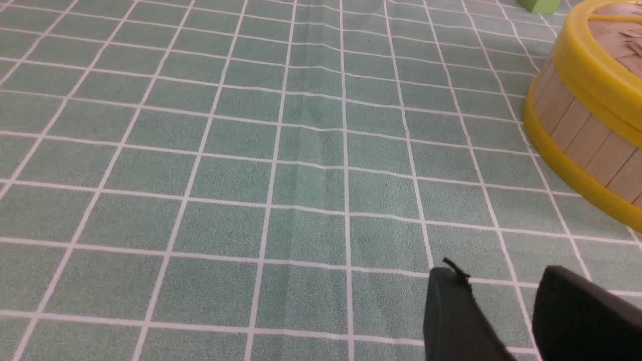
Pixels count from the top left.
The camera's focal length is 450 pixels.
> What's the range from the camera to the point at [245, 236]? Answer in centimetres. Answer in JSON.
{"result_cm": 25.3}
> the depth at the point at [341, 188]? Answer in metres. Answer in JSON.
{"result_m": 0.291}
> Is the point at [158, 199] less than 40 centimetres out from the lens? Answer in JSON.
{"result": true}
